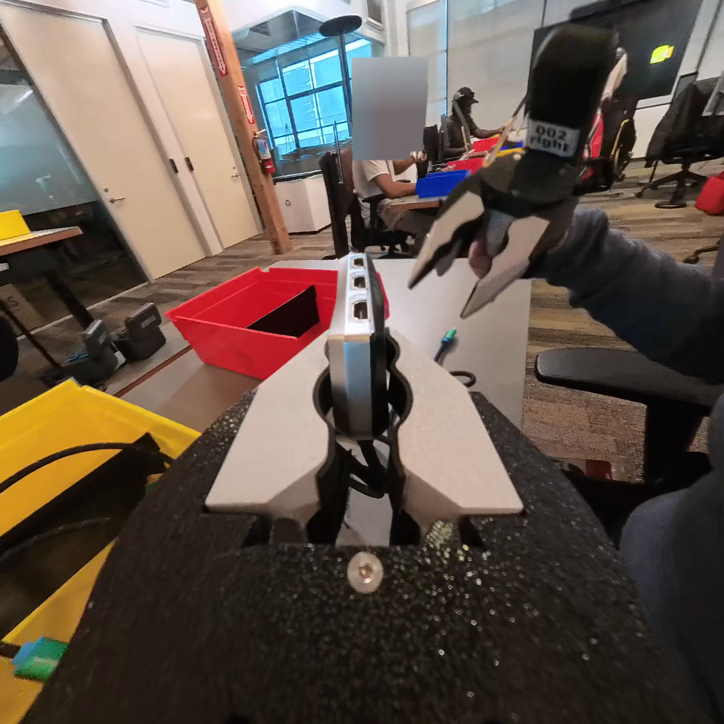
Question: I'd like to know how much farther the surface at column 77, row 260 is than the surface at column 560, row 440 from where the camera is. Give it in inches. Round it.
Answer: 80

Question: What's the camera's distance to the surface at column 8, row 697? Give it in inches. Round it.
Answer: 8

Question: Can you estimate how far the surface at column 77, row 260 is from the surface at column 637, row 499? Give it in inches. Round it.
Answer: 176

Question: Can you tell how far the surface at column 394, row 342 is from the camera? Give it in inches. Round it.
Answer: 5

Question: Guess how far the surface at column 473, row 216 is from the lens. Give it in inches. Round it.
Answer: 10

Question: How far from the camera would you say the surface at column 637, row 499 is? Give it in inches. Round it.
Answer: 14

